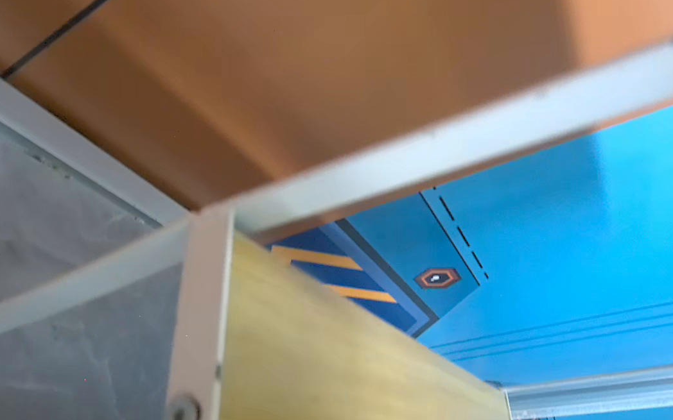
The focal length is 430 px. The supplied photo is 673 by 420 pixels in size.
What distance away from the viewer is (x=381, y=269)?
1.355 feet

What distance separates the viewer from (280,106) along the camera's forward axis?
0.838 ft

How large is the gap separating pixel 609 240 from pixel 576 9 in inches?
9.27

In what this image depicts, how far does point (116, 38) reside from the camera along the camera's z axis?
224mm

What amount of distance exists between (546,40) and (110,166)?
259 mm

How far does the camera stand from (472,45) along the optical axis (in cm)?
22.2

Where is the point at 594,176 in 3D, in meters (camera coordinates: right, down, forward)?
(0.183, -0.022, 0.301)

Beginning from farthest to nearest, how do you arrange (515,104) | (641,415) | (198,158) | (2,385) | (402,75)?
1. (641,415)
2. (198,158)
3. (402,75)
4. (2,385)
5. (515,104)

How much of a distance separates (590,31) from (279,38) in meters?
0.154

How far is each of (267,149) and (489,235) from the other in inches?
7.94

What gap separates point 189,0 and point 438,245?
26.3 cm

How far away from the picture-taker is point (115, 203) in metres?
0.261

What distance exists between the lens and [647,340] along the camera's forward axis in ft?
1.825

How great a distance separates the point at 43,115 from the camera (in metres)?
0.248

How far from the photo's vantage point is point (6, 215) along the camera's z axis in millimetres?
206

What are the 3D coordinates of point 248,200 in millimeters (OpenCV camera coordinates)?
(-17, -2, 86)

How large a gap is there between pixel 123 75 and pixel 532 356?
0.618 m

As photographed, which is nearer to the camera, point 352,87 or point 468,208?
point 352,87

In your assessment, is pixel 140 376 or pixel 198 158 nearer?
pixel 140 376

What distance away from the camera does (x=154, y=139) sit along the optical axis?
279mm

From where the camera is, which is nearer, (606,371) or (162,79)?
(162,79)

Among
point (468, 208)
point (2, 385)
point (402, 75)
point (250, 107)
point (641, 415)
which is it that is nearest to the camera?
point (2, 385)

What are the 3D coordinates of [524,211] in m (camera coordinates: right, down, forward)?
(0.149, 0.002, 0.337)
